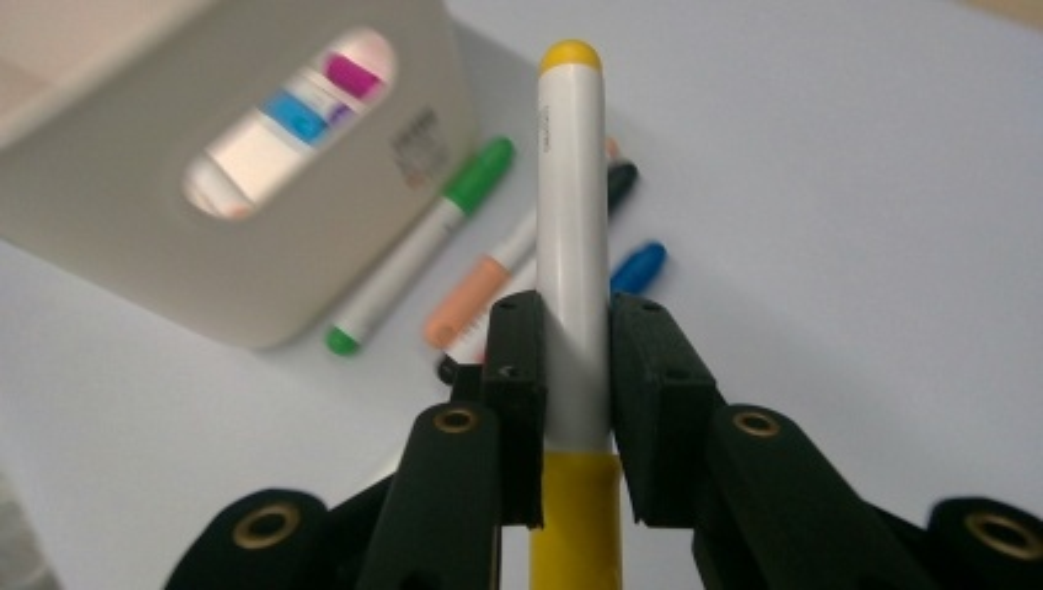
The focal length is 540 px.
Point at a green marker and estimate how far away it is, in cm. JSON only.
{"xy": [362, 310], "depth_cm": 24.5}
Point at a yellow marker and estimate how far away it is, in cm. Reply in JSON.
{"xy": [576, 539], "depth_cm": 8.8}
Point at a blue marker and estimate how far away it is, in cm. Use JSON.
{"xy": [635, 274], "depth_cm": 23.3}
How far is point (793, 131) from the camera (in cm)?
27.0
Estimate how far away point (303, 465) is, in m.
0.231
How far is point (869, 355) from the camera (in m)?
0.219
